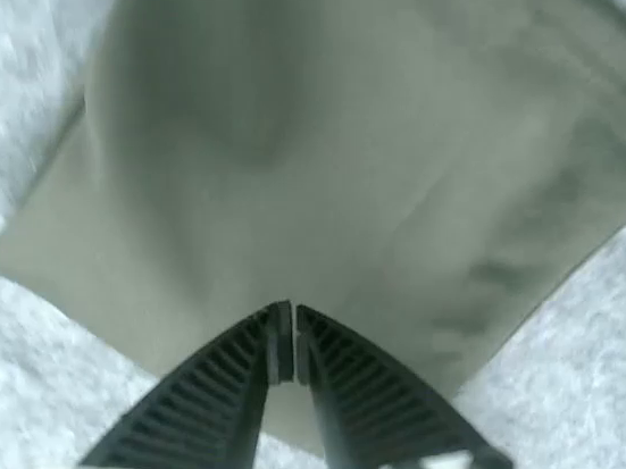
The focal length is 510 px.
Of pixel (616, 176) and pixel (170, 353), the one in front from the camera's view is pixel (616, 176).
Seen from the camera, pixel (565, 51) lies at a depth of 16.3 centimetres.
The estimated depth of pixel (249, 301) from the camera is 19.8 centimetres.
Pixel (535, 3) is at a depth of 15.8 centimetres.
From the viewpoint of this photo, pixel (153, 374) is 21.1 centimetres away.
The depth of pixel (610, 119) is 17.0 centimetres.
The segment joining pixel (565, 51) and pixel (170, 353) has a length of 17.9 centimetres.
